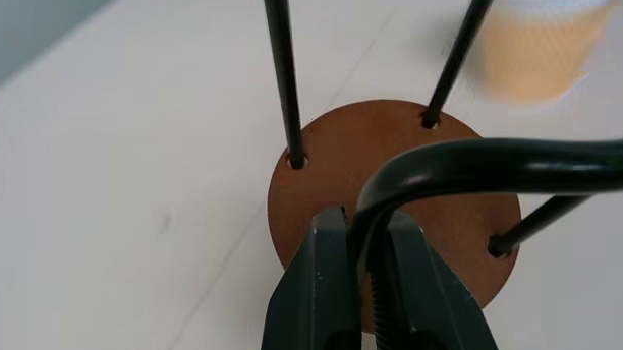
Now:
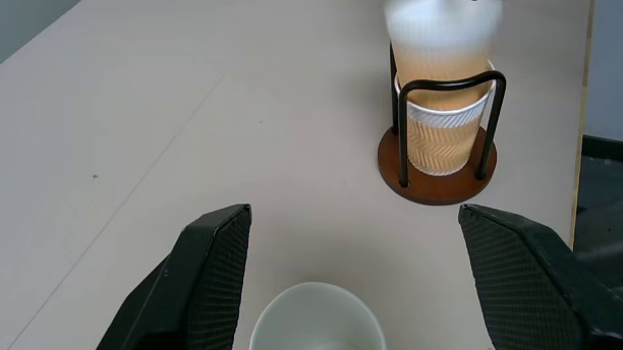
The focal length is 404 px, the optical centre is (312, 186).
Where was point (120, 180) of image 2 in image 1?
[196, 250]
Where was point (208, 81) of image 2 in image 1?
[325, 85]
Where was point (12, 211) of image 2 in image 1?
[24, 294]
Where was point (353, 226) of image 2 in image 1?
out of view
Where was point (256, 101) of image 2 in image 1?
hidden
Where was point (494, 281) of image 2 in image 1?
on the gripper
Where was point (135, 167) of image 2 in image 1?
[221, 227]
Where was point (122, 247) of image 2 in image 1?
out of view
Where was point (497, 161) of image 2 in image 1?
out of view
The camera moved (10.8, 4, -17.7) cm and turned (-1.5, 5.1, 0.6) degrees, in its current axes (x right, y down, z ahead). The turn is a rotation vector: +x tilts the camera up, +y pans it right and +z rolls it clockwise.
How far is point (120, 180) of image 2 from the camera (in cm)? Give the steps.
In image 1: (196, 250)
Lens distortion: small
With the camera's turn undone = (196, 250) rotated by (1.5, -5.1, -0.6) degrees = (157, 242)
Parallax in y = 242 - 180 = 62 px
Pixels from centre = 242 - 186 = 56 px
Depth = (focal length * move down - pixels from centre * move ahead) / parallax = (404 * 4 - 56 * (-17.7)) / 62 = (1616 - (-991.2)) / 62 = 2607.2 / 62 = 42.1 cm
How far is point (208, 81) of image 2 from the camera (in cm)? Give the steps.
In image 1: (325, 85)
Lens distortion: small
With the camera's turn undone = (325, 85) rotated by (1.5, -5.1, -0.6) degrees = (288, 74)
Parallax in x = 288 - 208 = 80 px
Pixels from centre = 288 - 312 = -24 px
Depth = (focal length * move right - pixels from centre * move ahead) / parallax = (404 * 10.8 - (-24) * (-17.7)) / 80 = (4363.2 - 424.8) / 80 = 3938.4 / 80 = 49.2 cm
